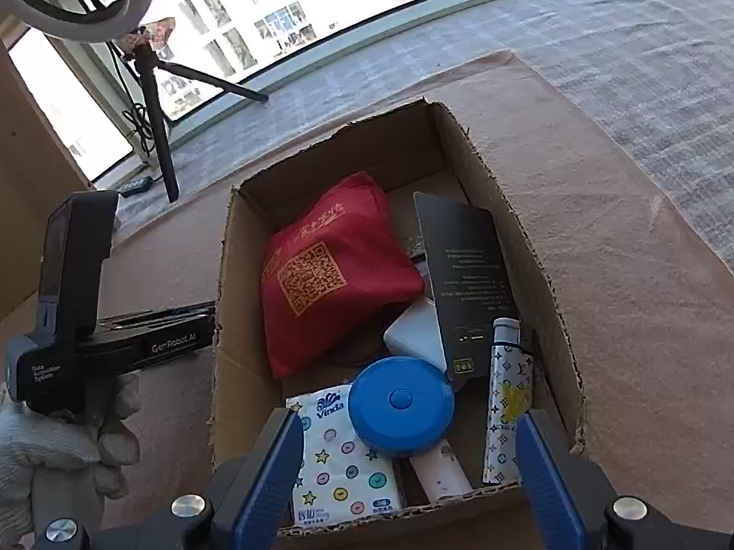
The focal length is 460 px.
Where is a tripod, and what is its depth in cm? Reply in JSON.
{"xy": [135, 44], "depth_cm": 39.3}
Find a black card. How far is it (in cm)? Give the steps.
Pixel: (469, 278)
Opposite edges: (454, 201), (488, 374)
Size in pixels = √((488 − 454)² + (374 − 201)²) = 176 px
Real size ≈ 9.5 cm
Depth = focal length × real size ÷ size in pixels = 460 × 9.5 ÷ 176 = 24.8 cm
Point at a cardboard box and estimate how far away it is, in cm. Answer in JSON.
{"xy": [415, 148], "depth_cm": 33.2}
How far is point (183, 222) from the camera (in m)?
0.458
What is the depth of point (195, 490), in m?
0.265
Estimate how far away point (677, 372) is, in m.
0.210
